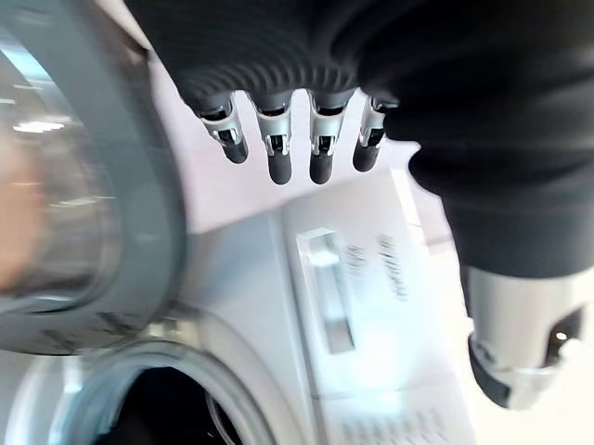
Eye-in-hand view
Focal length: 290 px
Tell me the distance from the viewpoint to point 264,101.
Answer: approximately 0.124 meters
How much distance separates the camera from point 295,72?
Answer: approximately 0.084 meters
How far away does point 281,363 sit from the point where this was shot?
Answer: approximately 0.312 meters
